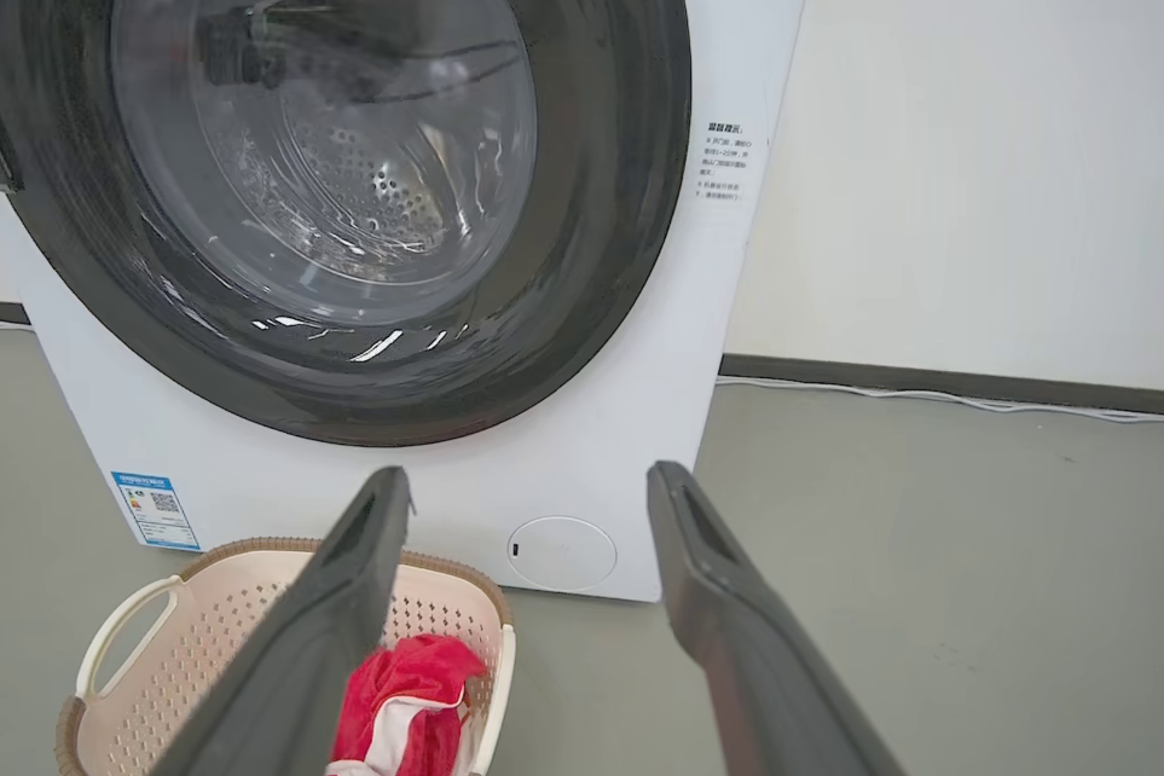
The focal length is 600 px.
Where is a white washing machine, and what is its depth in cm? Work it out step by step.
Pixel: (376, 164)
Edge pixels: (13, 272), (737, 272)
Apparent span = 737 - 13 = 724 px
Physical span ≈ 61.2 cm
Depth = focal length × physical span / apparent span = 600 × 61.2 / 724 = 50.7 cm
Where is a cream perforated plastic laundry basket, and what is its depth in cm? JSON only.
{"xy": [117, 723], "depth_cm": 44.3}
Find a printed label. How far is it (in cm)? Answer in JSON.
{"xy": [145, 491], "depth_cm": 66.4}
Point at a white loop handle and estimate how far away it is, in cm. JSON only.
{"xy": [172, 582], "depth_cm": 50.6}
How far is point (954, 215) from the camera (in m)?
0.946
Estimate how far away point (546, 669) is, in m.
0.611
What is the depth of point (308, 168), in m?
0.481
